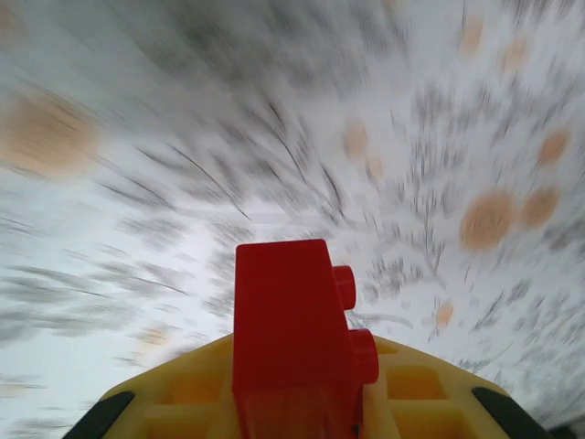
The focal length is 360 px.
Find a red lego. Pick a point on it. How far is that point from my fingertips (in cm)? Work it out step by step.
Where the fingertips would meet: at (302, 350), depth ≈ 9.4 cm
Red lego: at (303, 368), depth ≈ 5.9 cm
Ahead = object depth - fingertip depth = 5.9 - 9.4 = -3.5 cm
Right of the fingertips ≈ 0.0 cm
Down from the fingertips ≈ -1.0 cm
Total distance = √(ahead² + right² + down²) = √((-3.5)² + 0.0² + (-1.0)²) = 3.6 cm
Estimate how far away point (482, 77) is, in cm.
16.9
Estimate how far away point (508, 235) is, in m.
0.222
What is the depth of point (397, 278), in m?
0.205
